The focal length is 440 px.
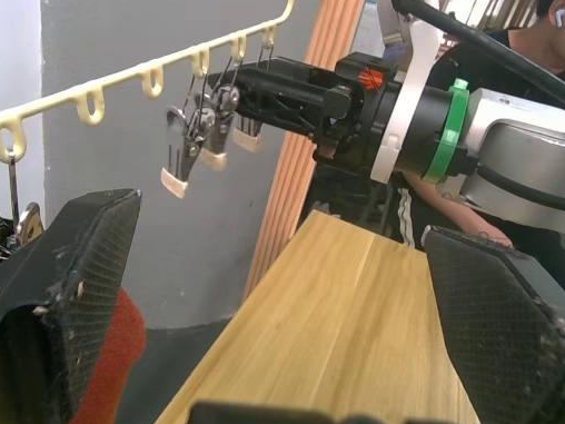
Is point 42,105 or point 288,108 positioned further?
point 288,108

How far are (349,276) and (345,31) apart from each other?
0.942ft

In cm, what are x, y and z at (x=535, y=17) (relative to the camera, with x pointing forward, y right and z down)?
(90.8, 52.1, -40.2)

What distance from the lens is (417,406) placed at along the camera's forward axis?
378 mm

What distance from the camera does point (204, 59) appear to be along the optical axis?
7.21 inches

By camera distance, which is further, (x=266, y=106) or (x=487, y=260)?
(x=266, y=106)

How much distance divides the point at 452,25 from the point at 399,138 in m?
0.055

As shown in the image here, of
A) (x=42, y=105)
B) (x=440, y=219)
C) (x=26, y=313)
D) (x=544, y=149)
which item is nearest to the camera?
(x=26, y=313)

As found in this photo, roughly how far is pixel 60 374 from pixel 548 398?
0.073 meters

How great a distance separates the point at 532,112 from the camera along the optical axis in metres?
0.209

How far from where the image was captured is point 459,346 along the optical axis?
0.306 feet

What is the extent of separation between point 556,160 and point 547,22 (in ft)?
2.769

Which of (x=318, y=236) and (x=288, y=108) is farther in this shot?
(x=318, y=236)

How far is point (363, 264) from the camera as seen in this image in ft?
1.829

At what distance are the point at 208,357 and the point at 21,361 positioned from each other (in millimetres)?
354

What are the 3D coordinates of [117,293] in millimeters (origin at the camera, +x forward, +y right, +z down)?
(87, -34, 16)

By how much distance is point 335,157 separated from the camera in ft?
0.755

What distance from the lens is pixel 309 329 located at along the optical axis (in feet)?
1.451

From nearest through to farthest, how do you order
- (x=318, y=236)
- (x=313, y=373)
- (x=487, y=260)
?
(x=487, y=260) → (x=313, y=373) → (x=318, y=236)

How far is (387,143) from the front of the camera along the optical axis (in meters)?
0.216

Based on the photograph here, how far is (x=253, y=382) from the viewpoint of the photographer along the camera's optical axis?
37.6 centimetres

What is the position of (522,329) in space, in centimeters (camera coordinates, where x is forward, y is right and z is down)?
(7.4, 3.9, 1.9)

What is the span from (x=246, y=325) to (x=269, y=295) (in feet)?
0.181
